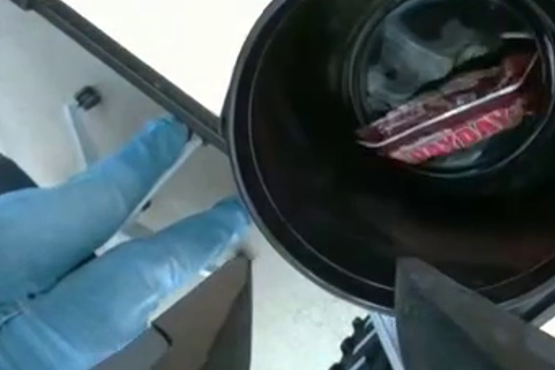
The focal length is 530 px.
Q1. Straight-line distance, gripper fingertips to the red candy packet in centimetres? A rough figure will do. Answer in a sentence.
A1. The fingertips are 19 centimetres from the red candy packet.

